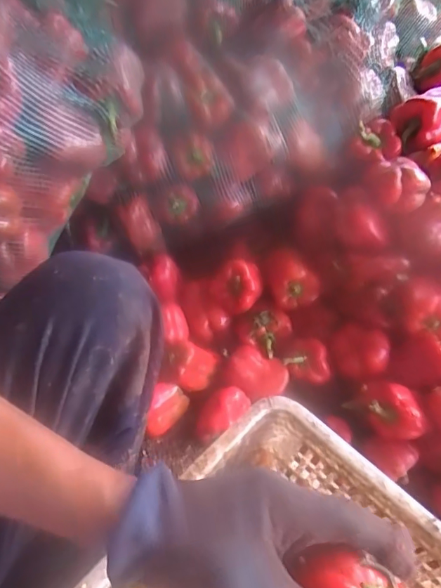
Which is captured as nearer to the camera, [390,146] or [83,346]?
[83,346]

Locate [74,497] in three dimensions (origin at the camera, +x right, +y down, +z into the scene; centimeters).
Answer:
(-8.9, 12.3, 27.5)

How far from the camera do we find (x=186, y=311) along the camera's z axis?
87.9 centimetres

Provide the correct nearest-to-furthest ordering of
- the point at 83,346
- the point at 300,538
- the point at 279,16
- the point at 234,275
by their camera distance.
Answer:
the point at 300,538
the point at 83,346
the point at 234,275
the point at 279,16

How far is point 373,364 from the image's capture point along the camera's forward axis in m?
0.779

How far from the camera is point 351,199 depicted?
805mm

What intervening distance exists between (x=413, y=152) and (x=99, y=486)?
2.677 feet

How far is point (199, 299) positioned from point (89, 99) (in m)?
0.382

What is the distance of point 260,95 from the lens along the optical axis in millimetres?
936

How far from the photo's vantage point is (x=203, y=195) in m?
0.946

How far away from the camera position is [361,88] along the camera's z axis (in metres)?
0.876

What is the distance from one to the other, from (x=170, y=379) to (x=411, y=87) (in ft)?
2.566

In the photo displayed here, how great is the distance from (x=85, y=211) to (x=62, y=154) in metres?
0.280

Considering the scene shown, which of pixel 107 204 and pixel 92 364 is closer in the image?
pixel 92 364

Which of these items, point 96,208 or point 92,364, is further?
point 96,208

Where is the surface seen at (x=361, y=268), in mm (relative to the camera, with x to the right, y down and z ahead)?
(244, -45, 803)

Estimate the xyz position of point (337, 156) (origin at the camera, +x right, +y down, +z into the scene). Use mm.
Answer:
(232, -274, 929)

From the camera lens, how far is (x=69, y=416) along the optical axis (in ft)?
1.177

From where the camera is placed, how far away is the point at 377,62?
2.943 feet

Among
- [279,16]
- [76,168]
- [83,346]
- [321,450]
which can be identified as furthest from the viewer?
[279,16]

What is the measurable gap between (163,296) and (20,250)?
31.8cm

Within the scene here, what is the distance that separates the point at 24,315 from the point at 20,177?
1.069ft

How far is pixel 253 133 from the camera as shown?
2.801ft
